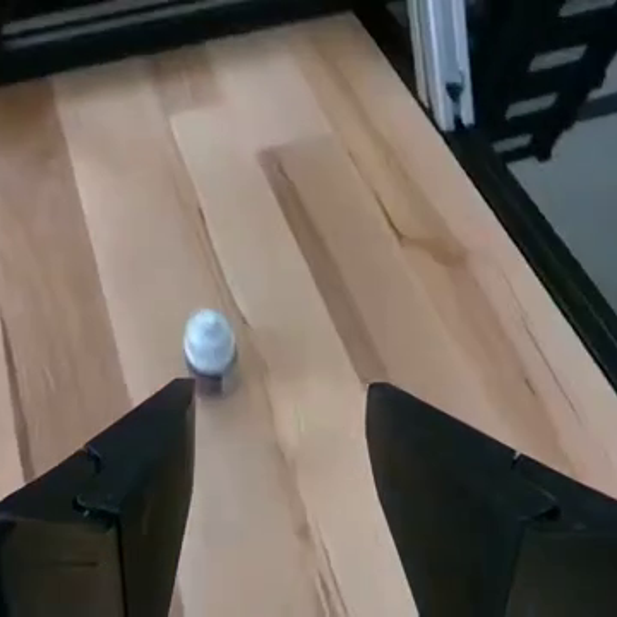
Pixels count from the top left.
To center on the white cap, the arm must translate left.
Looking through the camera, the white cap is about 7.3 in away.
